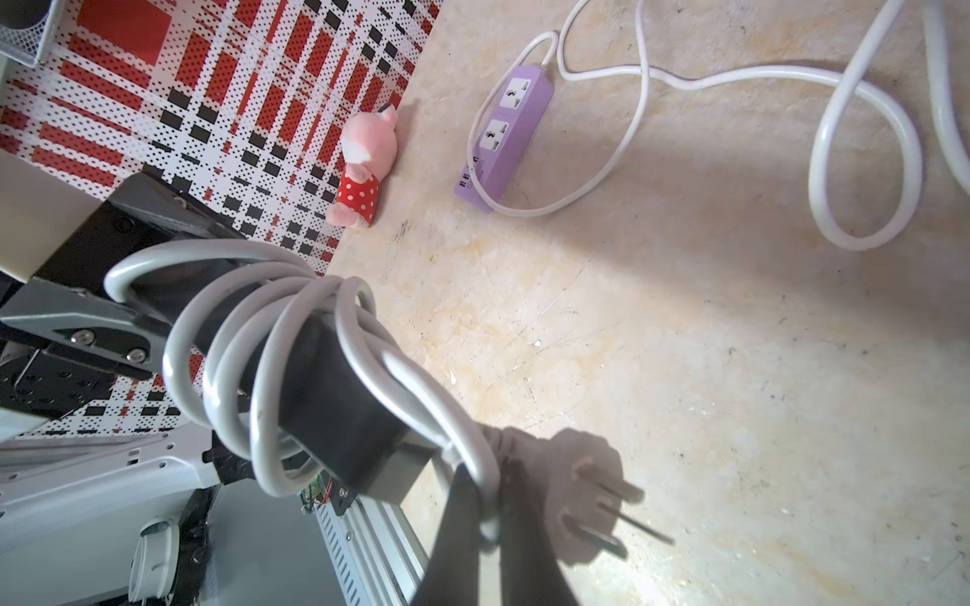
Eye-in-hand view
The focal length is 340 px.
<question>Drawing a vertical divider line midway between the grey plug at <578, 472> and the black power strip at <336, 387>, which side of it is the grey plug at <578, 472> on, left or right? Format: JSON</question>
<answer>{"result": "right"}</answer>
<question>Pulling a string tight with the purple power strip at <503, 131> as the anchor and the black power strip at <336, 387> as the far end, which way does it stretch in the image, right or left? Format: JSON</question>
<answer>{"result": "left"}</answer>
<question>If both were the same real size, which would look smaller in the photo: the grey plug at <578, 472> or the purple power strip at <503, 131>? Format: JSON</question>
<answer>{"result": "the purple power strip"}</answer>
